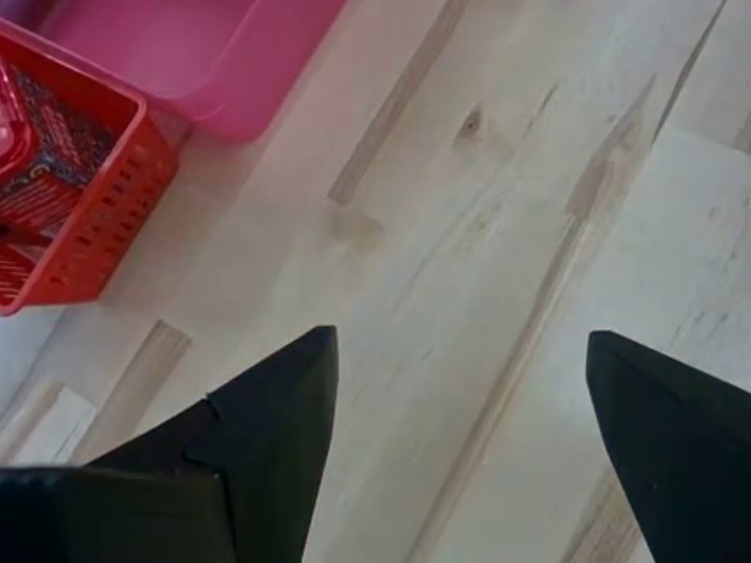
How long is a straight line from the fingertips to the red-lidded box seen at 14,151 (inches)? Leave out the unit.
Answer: 8.5
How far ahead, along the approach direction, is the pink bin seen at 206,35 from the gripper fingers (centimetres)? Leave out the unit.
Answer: 25.5
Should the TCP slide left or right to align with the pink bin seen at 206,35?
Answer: left
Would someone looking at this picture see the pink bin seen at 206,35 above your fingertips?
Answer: yes
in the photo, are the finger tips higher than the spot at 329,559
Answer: yes
